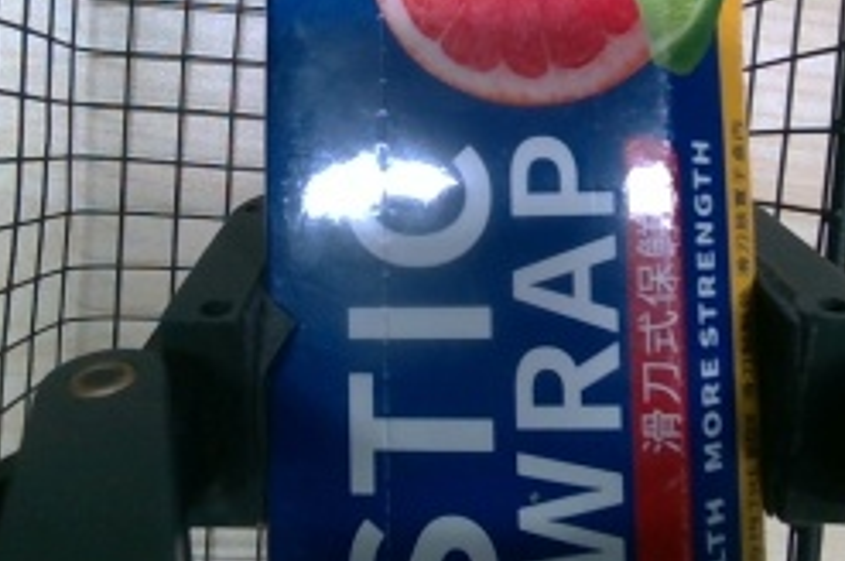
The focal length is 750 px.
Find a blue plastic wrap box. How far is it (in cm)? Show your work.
Pixel: (501, 299)
Edge pixels: (268, 194), (747, 194)
Size in the image = 747 - 268 = 479 px
Physical size: about 4.2 cm
Distance = focal length * physical size / size in the image = 750 * 4.2 / 479 = 6.6 cm
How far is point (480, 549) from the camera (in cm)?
6.3
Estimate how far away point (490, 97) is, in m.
0.064
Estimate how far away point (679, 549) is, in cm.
6.4
